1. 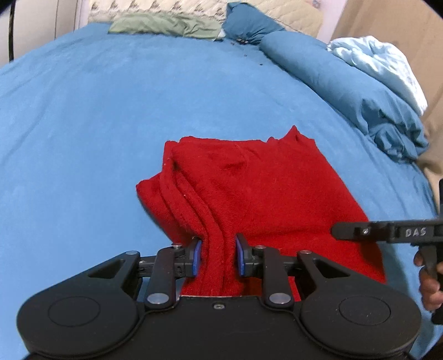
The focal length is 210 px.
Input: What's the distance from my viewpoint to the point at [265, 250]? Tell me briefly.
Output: The depth of the point at [265, 250] is 4.1 inches.
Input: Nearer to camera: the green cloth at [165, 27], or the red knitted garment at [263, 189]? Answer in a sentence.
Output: Between the red knitted garment at [263, 189] and the green cloth at [165, 27], the nearer to the camera turns out to be the red knitted garment.
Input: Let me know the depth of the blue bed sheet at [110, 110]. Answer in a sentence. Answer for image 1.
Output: As far as I can tell, the blue bed sheet at [110, 110] is 10.3 inches from the camera.
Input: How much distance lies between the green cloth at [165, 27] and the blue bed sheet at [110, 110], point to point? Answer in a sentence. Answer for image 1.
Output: The green cloth at [165, 27] and the blue bed sheet at [110, 110] are 36.8 inches apart.
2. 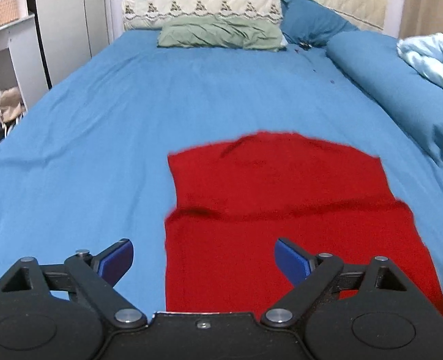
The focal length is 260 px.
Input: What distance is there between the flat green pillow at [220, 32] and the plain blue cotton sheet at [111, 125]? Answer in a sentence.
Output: As the crow flies, the flat green pillow at [220, 32] to the plain blue cotton sheet at [111, 125] is 33.5 inches.
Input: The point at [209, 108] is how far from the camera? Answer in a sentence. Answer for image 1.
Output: Measured from the camera, the point at [209, 108] is 13.1 inches away.
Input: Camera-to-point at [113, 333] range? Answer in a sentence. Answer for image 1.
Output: The distance from the camera to the point at [113, 333] is 1.6 inches.
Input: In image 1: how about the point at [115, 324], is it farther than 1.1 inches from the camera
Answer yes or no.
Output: yes
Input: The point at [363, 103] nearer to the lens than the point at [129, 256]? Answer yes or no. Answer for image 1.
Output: no
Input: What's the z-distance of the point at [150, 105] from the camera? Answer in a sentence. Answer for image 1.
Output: Looking through the camera, the point at [150, 105] is about 11.6 inches away.
